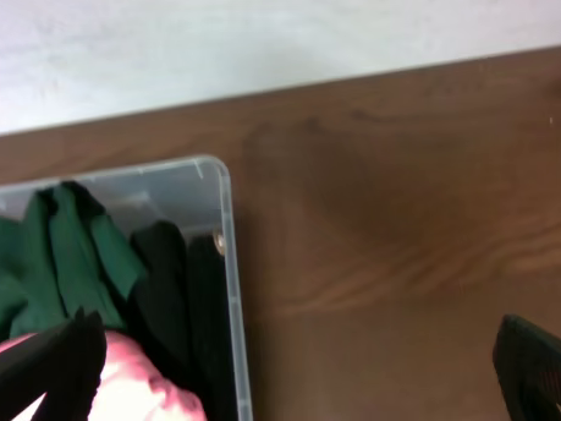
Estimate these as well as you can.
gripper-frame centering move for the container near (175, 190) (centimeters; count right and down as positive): (-13.9, 10.3)
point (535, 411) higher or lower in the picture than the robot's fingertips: lower
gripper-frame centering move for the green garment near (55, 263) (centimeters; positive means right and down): (-20.4, 11.5)
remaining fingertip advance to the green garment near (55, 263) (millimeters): 204
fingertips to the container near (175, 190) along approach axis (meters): 0.332
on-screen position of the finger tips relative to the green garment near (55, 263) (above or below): below
